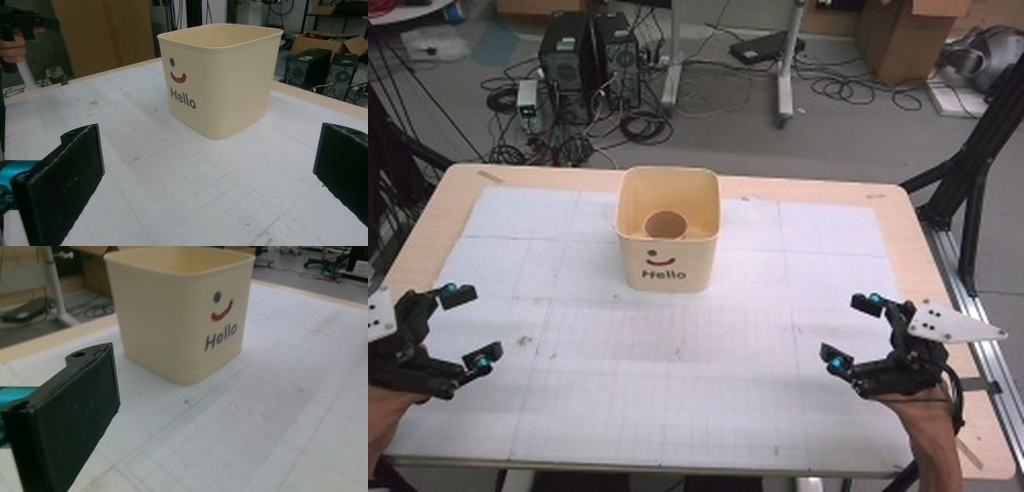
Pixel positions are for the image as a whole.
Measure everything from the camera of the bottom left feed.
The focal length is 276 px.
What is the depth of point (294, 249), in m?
3.191
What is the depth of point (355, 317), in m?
0.598
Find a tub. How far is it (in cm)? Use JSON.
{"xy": [181, 307], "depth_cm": 29.6}
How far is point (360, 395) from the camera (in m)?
0.351
